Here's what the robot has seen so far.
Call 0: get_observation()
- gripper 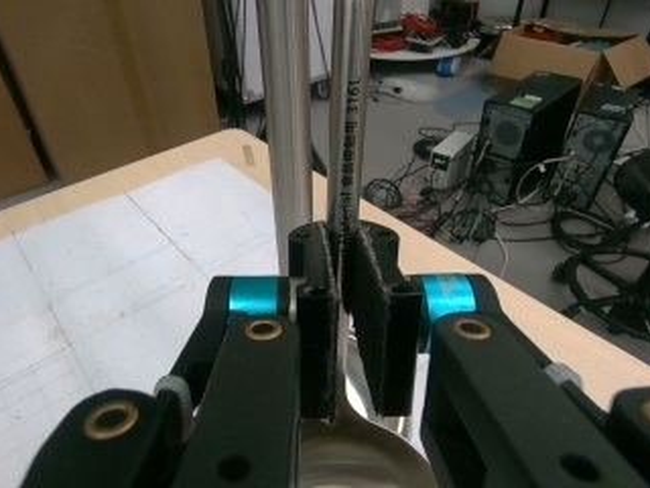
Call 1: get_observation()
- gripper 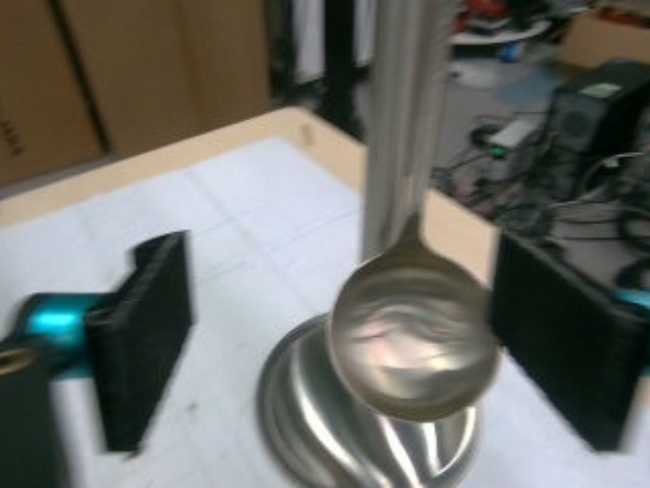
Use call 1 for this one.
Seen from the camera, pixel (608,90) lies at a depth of 141.0 cm.
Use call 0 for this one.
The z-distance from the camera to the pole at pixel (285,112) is 17.1 cm.
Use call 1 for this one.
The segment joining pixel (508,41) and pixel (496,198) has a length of 153.6 cm.
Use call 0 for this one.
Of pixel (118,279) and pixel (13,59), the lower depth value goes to pixel (118,279).
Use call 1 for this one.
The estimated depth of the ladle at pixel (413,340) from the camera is 18.6 cm.
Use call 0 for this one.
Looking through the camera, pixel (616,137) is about 144.9 cm away.
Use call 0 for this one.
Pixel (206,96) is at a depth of 191.1 cm.
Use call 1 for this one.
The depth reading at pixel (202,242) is 42.5 cm.
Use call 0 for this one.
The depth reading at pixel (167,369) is 33.3 cm.
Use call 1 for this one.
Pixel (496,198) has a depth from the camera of 161.1 cm.
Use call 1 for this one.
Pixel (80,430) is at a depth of 28.1 cm.
